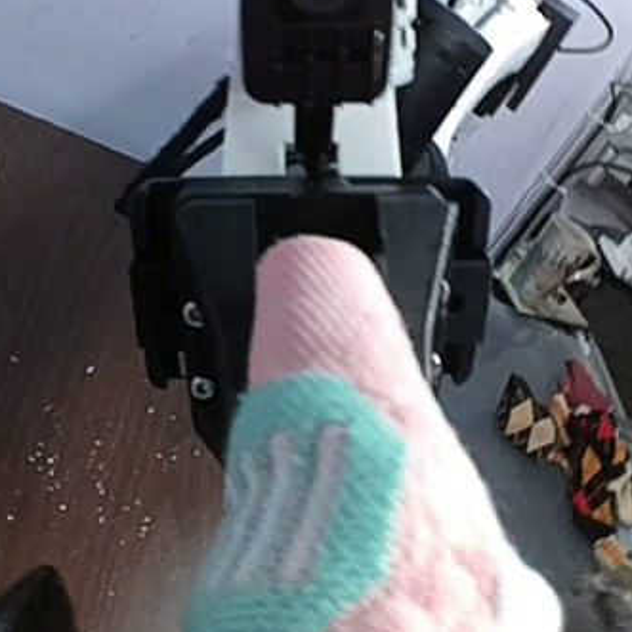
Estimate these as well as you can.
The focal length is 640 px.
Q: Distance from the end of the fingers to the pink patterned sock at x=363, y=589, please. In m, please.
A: I'd put it at 0.039 metres.
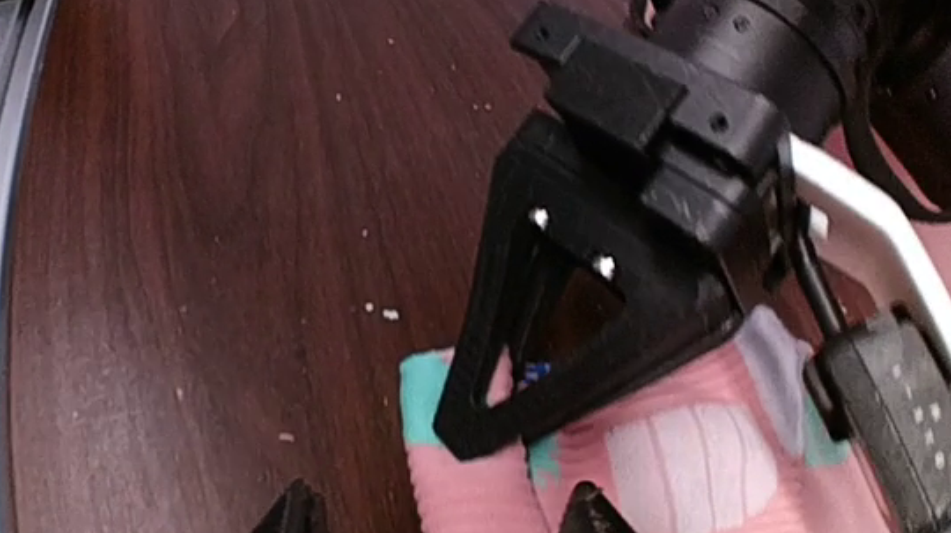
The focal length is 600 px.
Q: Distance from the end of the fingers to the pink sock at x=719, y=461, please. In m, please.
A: I'd put it at 0.107 metres.
